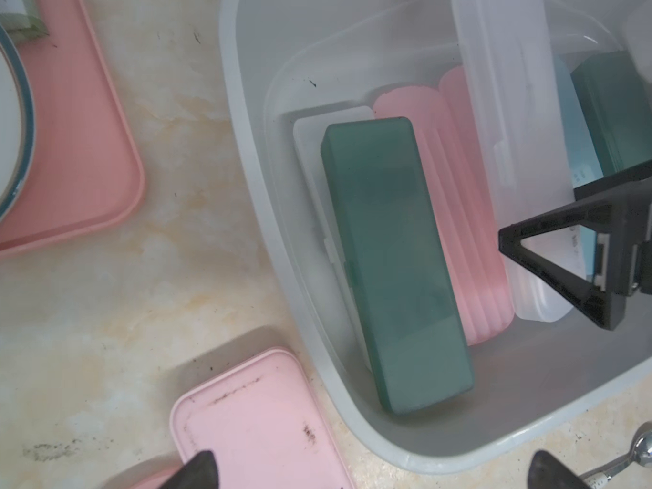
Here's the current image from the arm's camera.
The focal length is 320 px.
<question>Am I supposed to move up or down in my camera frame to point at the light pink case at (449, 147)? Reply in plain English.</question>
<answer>Up in the wrist-cam view.</answer>
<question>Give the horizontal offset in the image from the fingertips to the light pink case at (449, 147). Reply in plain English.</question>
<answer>That's 7.7cm to the right.</answer>
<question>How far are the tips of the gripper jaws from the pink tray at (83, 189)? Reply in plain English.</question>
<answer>About 26.3cm from the pink tray at (83, 189).</answer>
